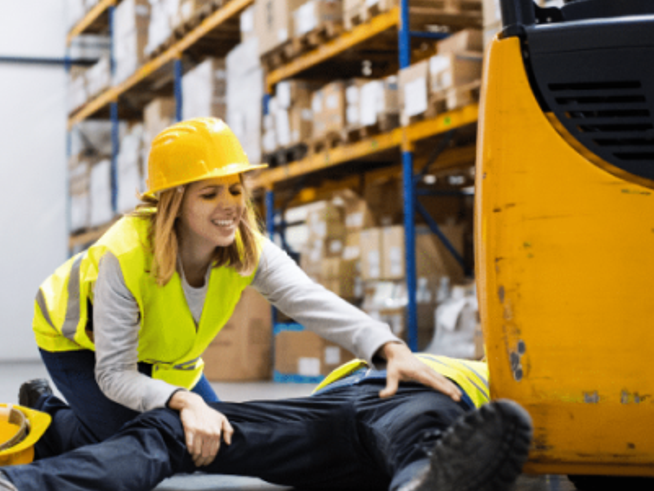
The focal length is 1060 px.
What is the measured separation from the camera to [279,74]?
313 inches

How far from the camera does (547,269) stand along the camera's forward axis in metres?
2.17

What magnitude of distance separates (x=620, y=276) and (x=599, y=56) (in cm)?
45

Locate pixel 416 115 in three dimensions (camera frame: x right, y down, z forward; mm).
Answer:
(532, -775, 6334)

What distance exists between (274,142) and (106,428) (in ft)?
17.1

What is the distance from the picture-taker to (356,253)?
7.43 metres

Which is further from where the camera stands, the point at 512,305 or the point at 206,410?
the point at 206,410

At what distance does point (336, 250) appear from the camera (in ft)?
25.2

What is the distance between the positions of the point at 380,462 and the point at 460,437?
2.59 ft

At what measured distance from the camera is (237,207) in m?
2.87

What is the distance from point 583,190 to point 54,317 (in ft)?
5.40

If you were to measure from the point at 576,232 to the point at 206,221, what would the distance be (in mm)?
1068

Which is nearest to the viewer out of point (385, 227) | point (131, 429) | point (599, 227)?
point (599, 227)

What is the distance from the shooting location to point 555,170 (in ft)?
7.14

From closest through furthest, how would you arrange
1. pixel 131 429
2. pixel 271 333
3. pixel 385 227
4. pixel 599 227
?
pixel 599 227 < pixel 131 429 < pixel 385 227 < pixel 271 333

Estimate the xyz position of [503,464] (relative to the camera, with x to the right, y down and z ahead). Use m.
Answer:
(0.31, 0.38, 1.84)

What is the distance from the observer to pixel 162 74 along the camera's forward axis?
35.9ft

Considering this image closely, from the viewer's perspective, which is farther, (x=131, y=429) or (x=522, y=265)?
(x=131, y=429)

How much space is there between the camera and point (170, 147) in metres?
2.82

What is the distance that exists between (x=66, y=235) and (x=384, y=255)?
327 inches

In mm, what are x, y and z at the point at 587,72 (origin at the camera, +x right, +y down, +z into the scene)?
(528, -349, 2172)

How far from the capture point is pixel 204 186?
2.83 m

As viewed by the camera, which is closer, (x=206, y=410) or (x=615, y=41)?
(x=615, y=41)
